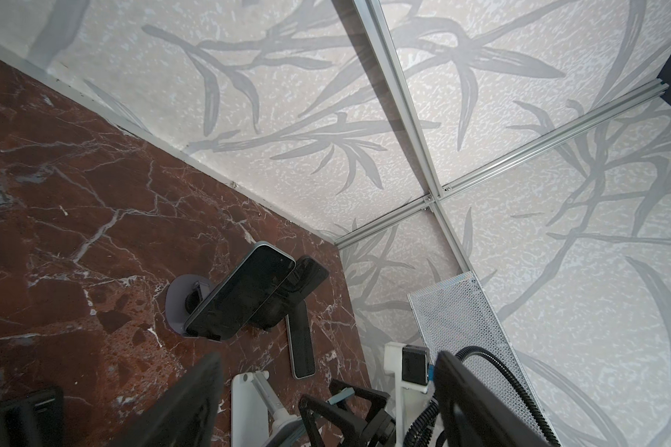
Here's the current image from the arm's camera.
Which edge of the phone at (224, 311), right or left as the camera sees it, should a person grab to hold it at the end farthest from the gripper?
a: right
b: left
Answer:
b: left
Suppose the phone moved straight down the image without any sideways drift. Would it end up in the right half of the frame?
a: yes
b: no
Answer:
b: no
